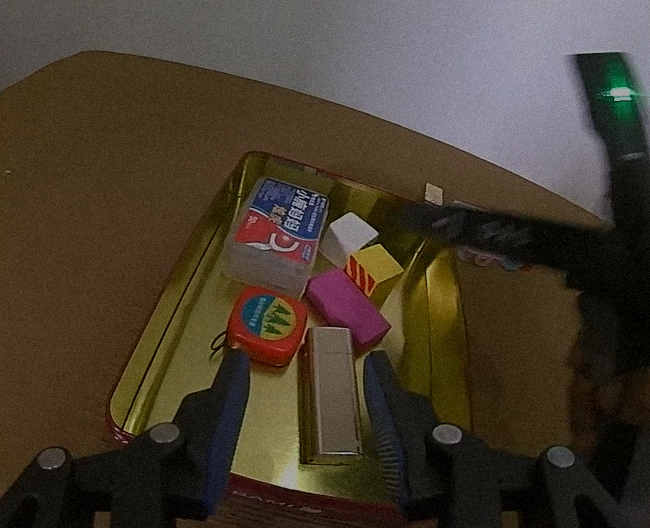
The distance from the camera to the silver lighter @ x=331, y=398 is 21.1 centimetres.
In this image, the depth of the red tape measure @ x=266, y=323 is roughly 22.9 centimetres.
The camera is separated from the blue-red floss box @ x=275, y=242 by 25.4 centimetres.
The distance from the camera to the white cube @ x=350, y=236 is 29.1 centimetres.
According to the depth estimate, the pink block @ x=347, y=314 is 25.7 centimetres from the camera.
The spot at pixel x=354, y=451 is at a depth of 19.2 centimetres.
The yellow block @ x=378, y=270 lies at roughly 27.3 centimetres from the camera.
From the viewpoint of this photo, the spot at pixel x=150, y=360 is 20.4 centimetres away.
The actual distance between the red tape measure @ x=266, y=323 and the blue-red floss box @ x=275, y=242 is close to 5.5 centimetres.
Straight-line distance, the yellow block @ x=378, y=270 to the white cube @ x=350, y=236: 3.6 centimetres.
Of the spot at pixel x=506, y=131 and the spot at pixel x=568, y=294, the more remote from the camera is the spot at pixel x=506, y=131.
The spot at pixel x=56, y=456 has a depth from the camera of 6.0 centimetres.
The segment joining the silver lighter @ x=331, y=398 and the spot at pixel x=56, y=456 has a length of 16.6 centimetres.
